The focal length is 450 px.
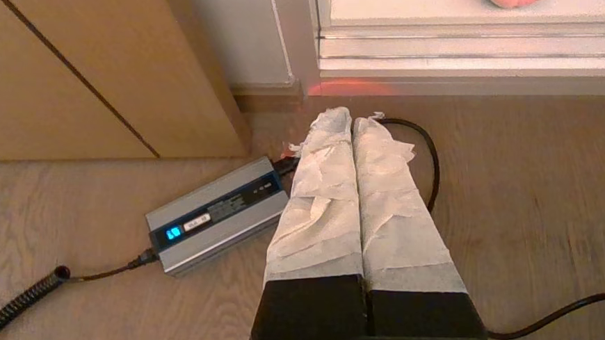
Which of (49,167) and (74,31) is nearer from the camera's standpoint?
(74,31)

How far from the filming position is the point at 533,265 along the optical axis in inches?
25.90

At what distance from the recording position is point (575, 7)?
28.46 inches

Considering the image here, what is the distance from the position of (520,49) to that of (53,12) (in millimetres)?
667

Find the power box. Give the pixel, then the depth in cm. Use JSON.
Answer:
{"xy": [220, 215], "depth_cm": 68.8}

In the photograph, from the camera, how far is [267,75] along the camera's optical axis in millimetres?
737

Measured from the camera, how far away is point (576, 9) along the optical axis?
72.2cm

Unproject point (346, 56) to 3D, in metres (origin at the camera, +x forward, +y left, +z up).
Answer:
(0.751, -0.075, 0.192)

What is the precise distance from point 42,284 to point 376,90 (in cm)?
62.2

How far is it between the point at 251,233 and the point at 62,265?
0.322m

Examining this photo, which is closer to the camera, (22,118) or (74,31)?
(74,31)

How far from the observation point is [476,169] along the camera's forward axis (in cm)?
72.1

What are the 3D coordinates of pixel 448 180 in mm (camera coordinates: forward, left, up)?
(719, -235, -16)

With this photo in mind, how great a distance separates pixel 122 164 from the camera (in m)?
0.793

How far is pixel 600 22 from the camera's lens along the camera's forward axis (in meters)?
0.715

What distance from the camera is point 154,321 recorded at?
68.8 centimetres

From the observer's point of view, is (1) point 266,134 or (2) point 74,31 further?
(1) point 266,134

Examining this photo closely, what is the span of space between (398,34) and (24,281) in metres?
0.739
